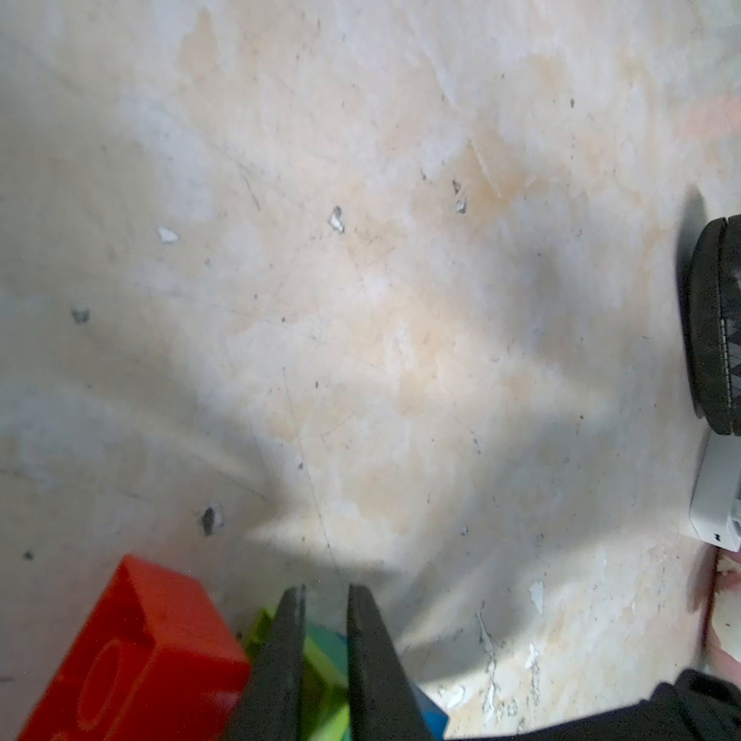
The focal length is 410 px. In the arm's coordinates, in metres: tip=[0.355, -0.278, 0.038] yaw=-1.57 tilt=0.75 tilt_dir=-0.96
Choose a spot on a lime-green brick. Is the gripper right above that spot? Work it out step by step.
Lime-green brick: pixel (323, 699)
Where the gripper would land: (284, 565)
Offset right in the image ≈ -0.020 m, ignoring height (the point only appears right of the landing spot because of the viewpoint)
Offset up in the image ≈ 0.006 m, ignoring height (the point only appears below the landing spot because of the viewpoint)
Image right, in the arm's axes = (cos(yaw), sin(yaw)) = (cos(-1.57), sin(-1.57)) = (0.001, -1.000)
Image up, in the arm's axes = (-sin(yaw), cos(yaw)) = (1.000, 0.001)
Move = offset right · image right + offset up · image up = -0.020 · (0.001, -1.000) + 0.006 · (1.000, 0.001) = (0.006, 0.020) m
Target = tip + move = (0.355, -0.278) + (0.006, 0.020) = (0.361, -0.258) m
Length of the move = √(0.006² + 0.020²) = 0.021 m
Lined up (within 0.02 m)? 0.021 ≥ 0.02, so no
